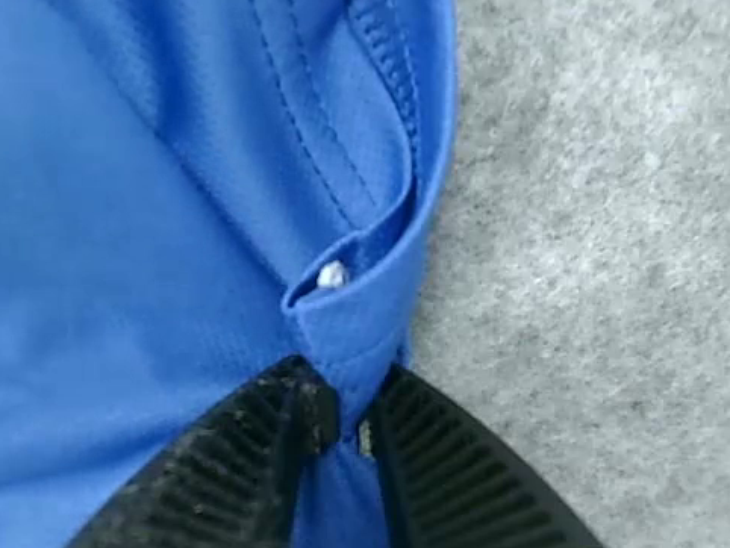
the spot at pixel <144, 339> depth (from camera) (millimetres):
123
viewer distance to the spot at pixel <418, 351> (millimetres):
126
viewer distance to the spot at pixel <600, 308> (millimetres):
125
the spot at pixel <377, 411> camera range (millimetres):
113
